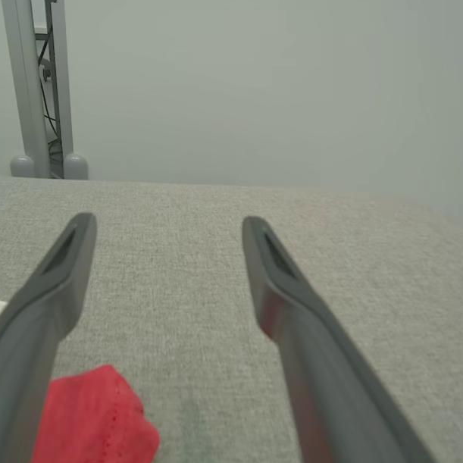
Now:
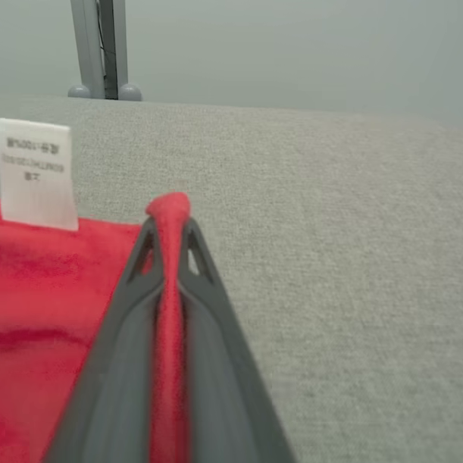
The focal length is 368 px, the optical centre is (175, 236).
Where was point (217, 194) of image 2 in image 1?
[144, 296]
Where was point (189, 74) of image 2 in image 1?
[135, 143]
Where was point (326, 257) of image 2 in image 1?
[260, 371]
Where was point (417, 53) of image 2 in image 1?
[348, 123]
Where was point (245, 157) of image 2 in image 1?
[177, 247]
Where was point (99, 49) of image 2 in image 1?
[43, 119]
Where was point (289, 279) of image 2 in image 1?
[219, 406]
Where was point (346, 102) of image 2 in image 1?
[288, 168]
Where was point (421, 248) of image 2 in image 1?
[361, 351]
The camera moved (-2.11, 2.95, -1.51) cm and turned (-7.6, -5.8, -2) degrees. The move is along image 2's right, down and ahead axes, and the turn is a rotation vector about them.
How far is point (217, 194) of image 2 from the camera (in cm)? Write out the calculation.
Same point in image 1: (144, 296)
Lens distortion: small
Without the rotation = (144, 296) rotated by (7.6, 5.8, 2) degrees = (180, 246)
Disparity in y = 246 - 194 = 52 px
Pixels from centre = 246 - 236 = 10 px
Depth = (focal length * move down - pixels from centre * move ahead) / disparity = (368 * 2.95 - 10 * (-1.51)) / 52 = (1085.6 - (-15.1)) / 52 = 1100.7 / 52 = 21.2 cm
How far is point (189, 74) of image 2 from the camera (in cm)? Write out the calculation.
Same point in image 1: (135, 143)
Lens distortion: small
Without the rotation = (135, 143) rotated by (7.6, 5.8, 2) degrees = (176, 89)
Disparity in y = 89 - 74 = 15 px
Pixels from centre = 89 - 236 = -147 px
Depth = (focal length * move down - pixels from centre * move ahead) / disparity = (368 * 2.95 - (-147) * (-1.51)) / 15 = (1085.6 - 221.97) / 15 = 863.63 / 15 = 57.6 cm
